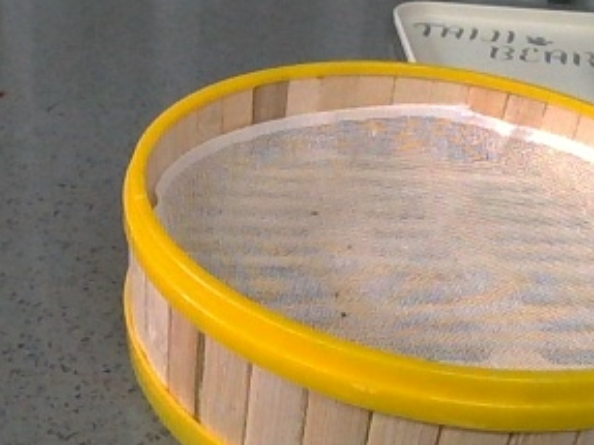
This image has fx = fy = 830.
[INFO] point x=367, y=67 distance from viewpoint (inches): 15.1
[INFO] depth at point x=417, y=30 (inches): 26.2
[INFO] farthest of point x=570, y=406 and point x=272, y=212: point x=272, y=212
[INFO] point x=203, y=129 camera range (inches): 13.6
